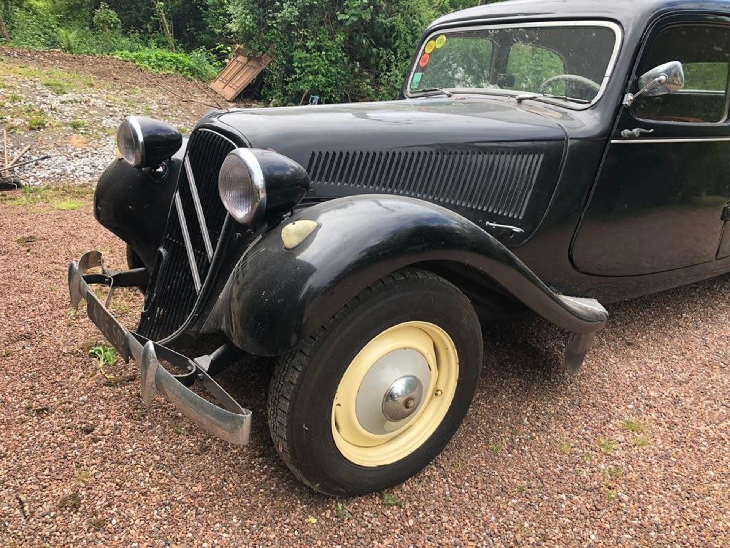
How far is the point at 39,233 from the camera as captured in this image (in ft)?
13.4

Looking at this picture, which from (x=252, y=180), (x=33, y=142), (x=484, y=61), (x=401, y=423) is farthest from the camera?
(x=33, y=142)

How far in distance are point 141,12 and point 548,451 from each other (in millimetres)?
16956

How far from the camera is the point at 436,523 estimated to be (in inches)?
72.0

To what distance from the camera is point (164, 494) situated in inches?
71.7

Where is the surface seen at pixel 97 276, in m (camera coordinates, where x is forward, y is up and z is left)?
(2.42, -0.01, 1.24)

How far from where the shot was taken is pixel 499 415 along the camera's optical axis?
2.38 m

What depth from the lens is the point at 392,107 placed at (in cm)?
256

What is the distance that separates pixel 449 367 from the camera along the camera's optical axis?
78.7 inches

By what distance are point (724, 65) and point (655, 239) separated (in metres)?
0.98

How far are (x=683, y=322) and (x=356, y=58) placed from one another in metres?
7.70

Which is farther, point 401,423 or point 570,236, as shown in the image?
point 570,236

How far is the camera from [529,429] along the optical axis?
2.32 m

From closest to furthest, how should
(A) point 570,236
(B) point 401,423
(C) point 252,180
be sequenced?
(C) point 252,180, (B) point 401,423, (A) point 570,236

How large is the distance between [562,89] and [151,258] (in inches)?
87.1

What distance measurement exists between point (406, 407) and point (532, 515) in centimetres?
60

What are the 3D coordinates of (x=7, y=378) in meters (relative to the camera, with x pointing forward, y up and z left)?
(2.33, -0.47, 1.59)

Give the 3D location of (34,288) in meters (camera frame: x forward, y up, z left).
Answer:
(3.19, -0.09, 2.01)

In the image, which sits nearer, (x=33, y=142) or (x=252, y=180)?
(x=252, y=180)

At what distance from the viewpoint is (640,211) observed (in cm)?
264

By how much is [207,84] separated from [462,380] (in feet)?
36.5

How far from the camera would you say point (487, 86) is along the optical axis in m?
2.96
